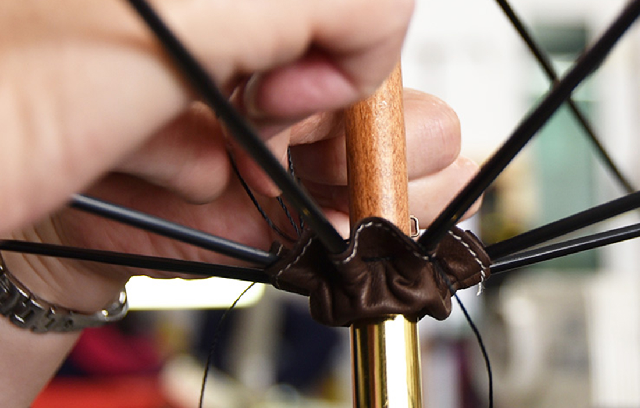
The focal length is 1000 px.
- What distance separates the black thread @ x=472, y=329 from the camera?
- 9.6 inches
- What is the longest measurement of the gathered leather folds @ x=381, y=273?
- 1.9 inches
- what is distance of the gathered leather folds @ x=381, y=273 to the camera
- 8.7 inches
